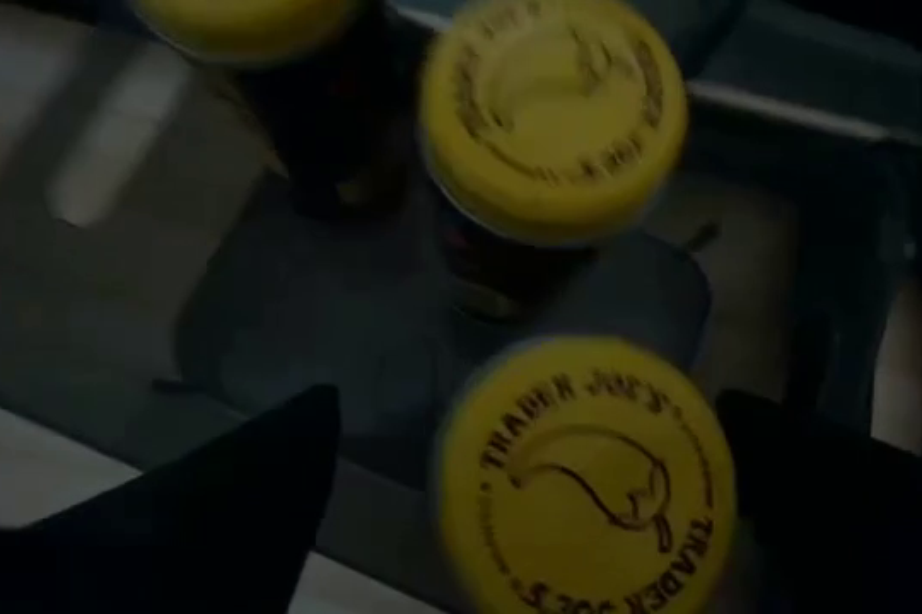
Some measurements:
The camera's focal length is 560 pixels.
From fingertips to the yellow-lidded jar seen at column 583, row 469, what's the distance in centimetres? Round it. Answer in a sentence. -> From the fingertips, the distance to the yellow-lidded jar seen at column 583, row 469 comes to 3 cm.
